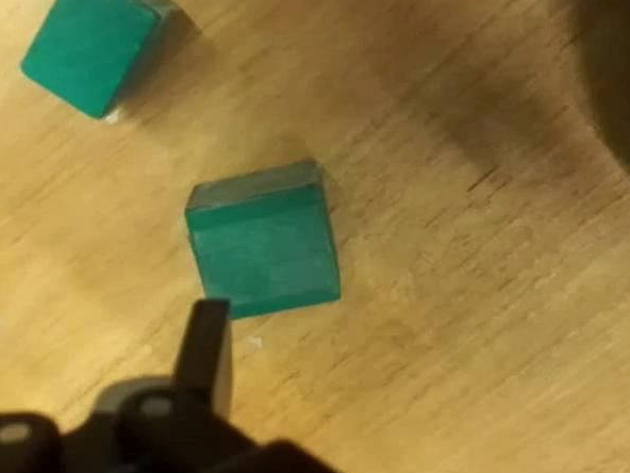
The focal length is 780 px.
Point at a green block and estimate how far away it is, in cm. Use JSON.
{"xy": [90, 41], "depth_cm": 19.9}
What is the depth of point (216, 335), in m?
0.137
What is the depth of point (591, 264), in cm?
26.1
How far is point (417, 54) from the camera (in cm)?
23.5
